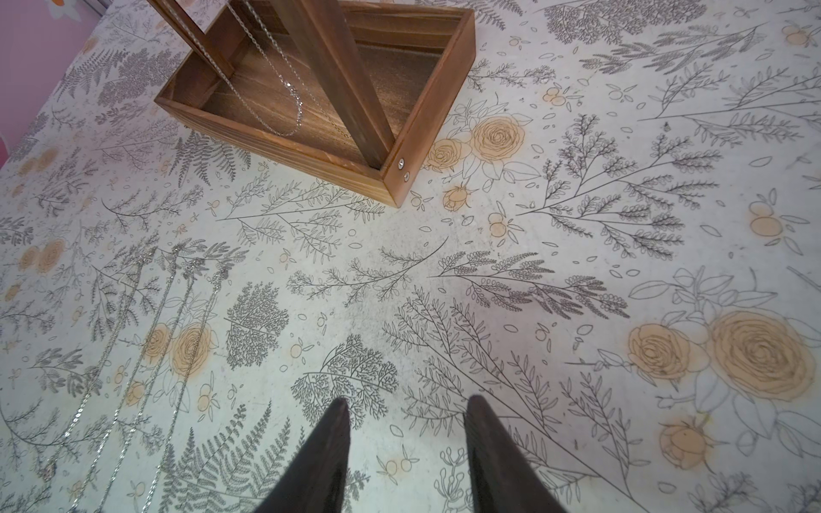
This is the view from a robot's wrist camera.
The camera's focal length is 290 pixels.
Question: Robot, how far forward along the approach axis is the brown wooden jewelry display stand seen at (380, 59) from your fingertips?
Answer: Around 0.27 meters to go.

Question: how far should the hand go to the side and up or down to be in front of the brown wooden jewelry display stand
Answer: Move 0.03 meters to the left and 0.12 meters up to align with the brown wooden jewelry display stand.

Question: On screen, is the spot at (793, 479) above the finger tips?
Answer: No.

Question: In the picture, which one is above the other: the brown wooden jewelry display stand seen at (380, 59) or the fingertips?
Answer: The brown wooden jewelry display stand seen at (380, 59) appears above the fingertips in the picture.

